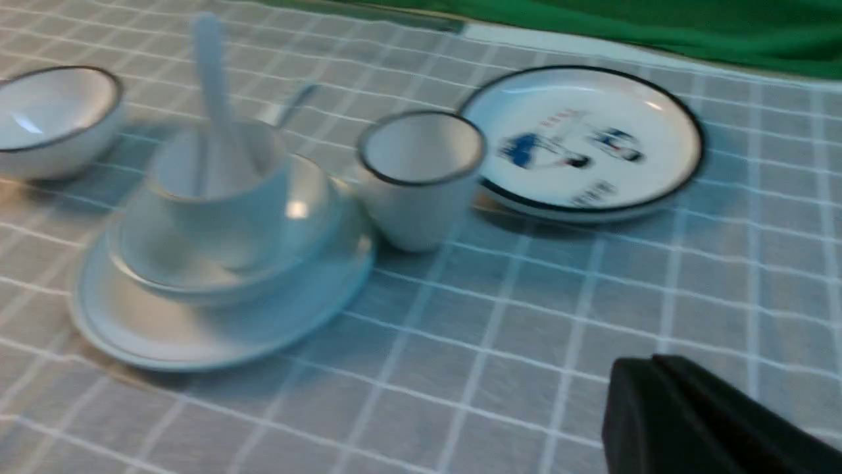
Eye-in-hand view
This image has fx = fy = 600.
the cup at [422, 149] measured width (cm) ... 7.0
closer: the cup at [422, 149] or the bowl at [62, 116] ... cup
